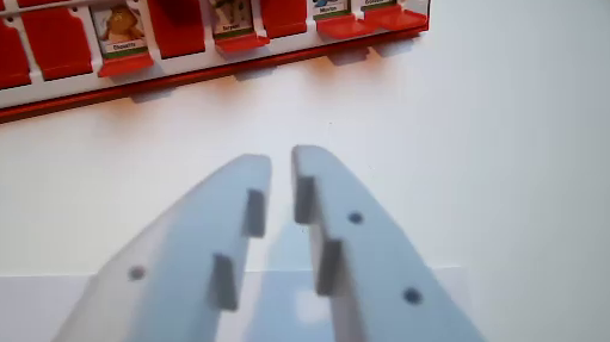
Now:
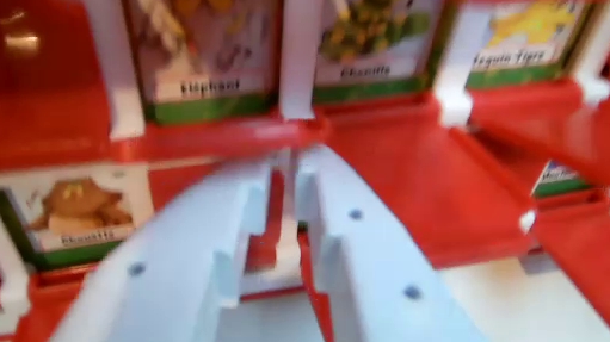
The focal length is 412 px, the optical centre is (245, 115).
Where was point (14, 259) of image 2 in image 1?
[97, 47]
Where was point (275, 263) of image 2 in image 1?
[204, 52]
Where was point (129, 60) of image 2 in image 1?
out of view
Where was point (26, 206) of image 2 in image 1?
[100, 26]
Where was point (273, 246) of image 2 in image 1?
[202, 42]
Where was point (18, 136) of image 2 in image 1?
out of view
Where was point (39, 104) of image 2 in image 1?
out of view
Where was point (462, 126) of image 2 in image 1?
out of view
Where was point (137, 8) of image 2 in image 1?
out of view
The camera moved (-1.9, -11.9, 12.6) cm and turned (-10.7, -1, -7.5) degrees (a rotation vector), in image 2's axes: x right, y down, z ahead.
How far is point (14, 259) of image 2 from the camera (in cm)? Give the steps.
Match in image 1: (97, 47)
Lens distortion: small
With the camera's turn undone = (97, 47) rotated by (10.7, 1, 7.5) degrees = (113, -54)
Parallax in y = -54 − 259 = -313 px
Pixels from centre = -54 − 115 = -169 px
Depth = (focal length × move down − pixels from centre × move ahead) / parallax = (412 × (-11.9) − (-169) × 12.6) / (-313) = (-4902.8 − (-2129.4)) / (-313) = -2773.4 / (-313) = 8.9 cm
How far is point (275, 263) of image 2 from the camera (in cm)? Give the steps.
Match in image 1: (204, 52)
Lens distortion: small
With the camera's turn undone = (204, 52) rotated by (10.7, 1, 7.5) degrees = (224, -34)
Parallax in y = -34 − 263 = -297 px
Pixels from centre = -34 − 115 = -149 px
Depth = (focal length × move down − pixels from centre × move ahead) / parallax = (412 × (-11.9) − (-149) × 12.6) / (-297) = (-4902.8 − (-1877.4)) / (-297) = -3025.4 / (-297) = 10.2 cm
